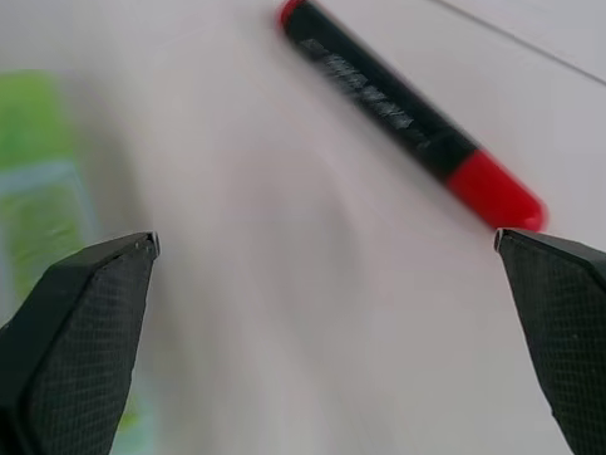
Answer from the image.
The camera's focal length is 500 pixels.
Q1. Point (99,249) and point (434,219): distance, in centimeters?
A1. Roughly 12.6 cm

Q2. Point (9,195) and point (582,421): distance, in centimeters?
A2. Roughly 13.2 cm

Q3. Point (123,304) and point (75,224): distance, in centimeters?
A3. Roughly 5.4 cm

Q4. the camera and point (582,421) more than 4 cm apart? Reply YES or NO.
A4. YES

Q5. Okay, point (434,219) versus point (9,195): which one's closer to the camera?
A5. Point (9,195)

